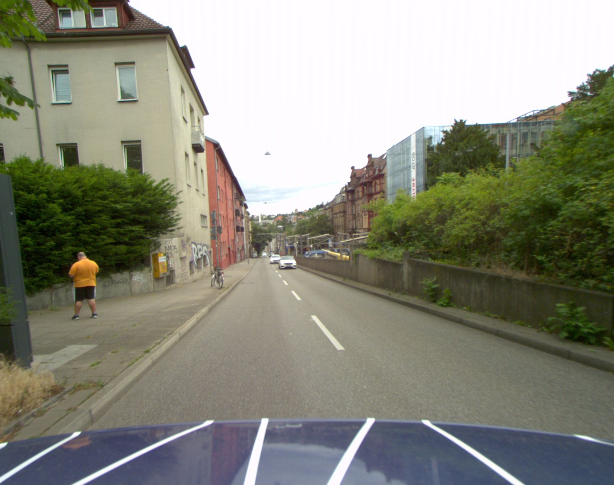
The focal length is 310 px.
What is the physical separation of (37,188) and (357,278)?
1305 cm

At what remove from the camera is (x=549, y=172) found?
6.65 meters

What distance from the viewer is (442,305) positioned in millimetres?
8449

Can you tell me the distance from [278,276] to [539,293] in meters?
20.4

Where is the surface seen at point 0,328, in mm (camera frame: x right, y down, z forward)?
(-2785, 777, 2436)

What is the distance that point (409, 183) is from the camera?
55.0m

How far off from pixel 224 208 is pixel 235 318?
28.7 m

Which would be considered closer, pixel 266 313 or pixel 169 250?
pixel 266 313

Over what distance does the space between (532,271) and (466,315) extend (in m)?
1.57

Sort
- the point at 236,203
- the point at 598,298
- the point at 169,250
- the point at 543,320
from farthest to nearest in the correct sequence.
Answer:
the point at 236,203, the point at 169,250, the point at 543,320, the point at 598,298

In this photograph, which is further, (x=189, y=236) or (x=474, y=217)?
(x=189, y=236)

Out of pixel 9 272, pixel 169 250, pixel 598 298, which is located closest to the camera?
pixel 9 272

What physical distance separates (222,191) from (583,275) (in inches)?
1249

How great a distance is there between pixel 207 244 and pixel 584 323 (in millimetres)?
20768

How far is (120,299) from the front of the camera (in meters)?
10.5

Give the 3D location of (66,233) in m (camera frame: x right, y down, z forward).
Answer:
(-6.90, -0.28, 8.10)

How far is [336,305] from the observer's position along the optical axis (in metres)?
10.5

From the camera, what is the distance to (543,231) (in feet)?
20.4

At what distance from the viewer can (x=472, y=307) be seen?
290 inches

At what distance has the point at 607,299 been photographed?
16.2 feet

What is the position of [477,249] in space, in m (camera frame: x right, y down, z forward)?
(3.98, 0.21, 8.16)

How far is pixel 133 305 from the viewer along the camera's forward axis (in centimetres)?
950

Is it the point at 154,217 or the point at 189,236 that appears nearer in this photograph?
the point at 154,217
